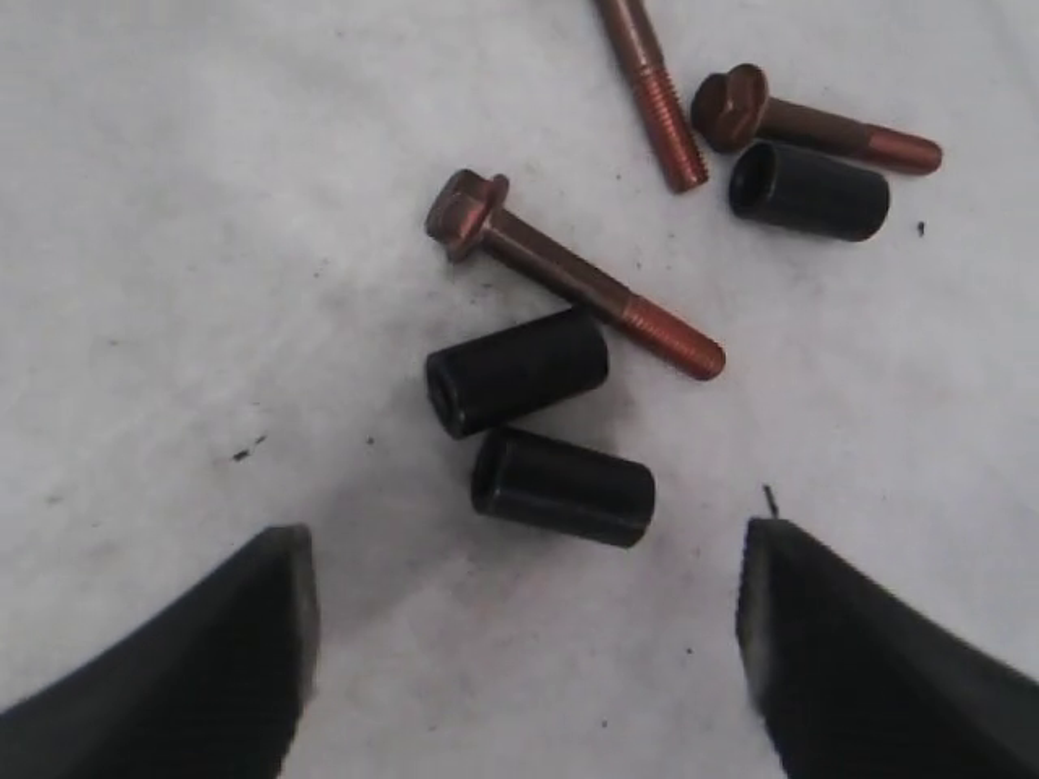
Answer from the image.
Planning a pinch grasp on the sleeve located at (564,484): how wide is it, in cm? About 1.7 cm.
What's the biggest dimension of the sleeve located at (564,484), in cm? About 3.6 cm.
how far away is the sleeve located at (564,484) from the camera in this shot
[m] About 0.153 m.
